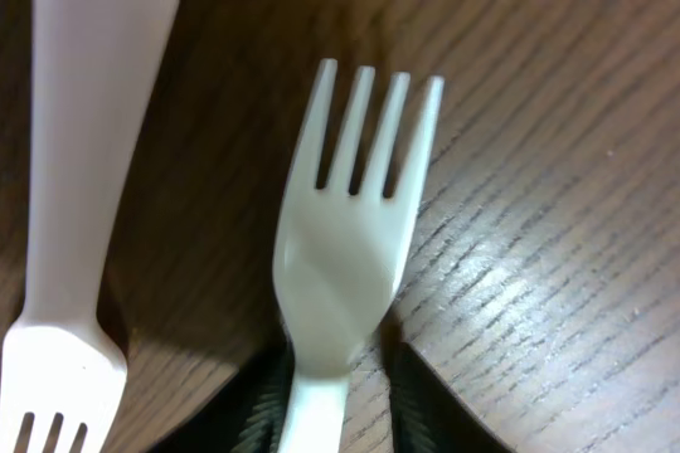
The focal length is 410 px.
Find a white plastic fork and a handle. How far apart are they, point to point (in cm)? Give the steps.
White plastic fork: pixel (344, 234), depth ≈ 7.9 cm
Handle: pixel (316, 408), depth ≈ 9.4 cm
Gap in the image plane ≈ 4.1 cm
Depth gap = 9.4 - 7.9 = 1.5 cm
Distance = √(gap in the image plane² + depth gap²) = √(4.1² + 1.5²) = 4.4 cm
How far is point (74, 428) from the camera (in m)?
0.102
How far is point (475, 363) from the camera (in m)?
0.099
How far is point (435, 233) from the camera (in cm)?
8.4
